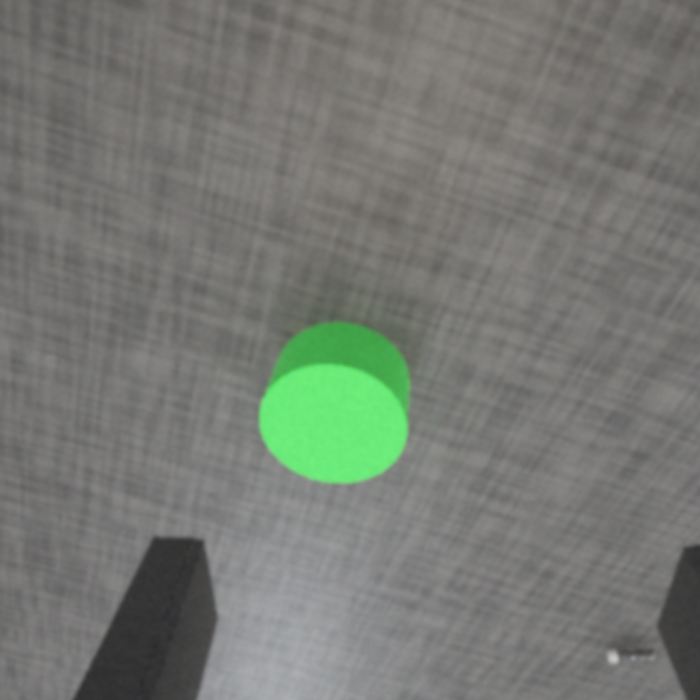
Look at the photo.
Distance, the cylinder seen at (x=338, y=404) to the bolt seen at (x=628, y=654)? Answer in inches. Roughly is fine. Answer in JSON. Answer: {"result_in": 8}
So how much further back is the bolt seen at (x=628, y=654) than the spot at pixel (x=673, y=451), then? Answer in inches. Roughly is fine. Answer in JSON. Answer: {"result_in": 2}
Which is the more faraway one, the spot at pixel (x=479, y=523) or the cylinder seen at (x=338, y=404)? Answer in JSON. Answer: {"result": "spot at pixel (x=479, y=523)"}
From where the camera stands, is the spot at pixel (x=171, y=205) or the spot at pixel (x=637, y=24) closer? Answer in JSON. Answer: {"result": "spot at pixel (x=637, y=24)"}
